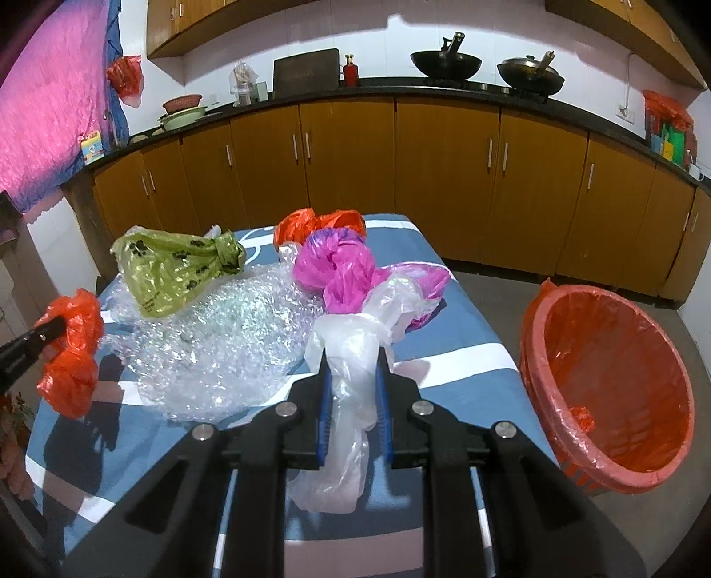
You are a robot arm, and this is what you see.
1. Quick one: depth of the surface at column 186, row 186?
Measured from the camera, the surface at column 186, row 186 is 1237 mm away.
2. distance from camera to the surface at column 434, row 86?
The camera depth at the surface at column 434, row 86 is 911 mm.
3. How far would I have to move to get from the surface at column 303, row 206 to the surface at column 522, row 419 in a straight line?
The direct distance between the surface at column 303, row 206 and the surface at column 522, row 419 works out to 1173 mm.
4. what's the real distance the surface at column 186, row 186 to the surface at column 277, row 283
The segment joining the surface at column 186, row 186 and the surface at column 277, row 283 has a length of 1432 mm.
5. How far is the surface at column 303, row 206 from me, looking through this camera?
The camera depth at the surface at column 303, row 206 is 1173 mm.
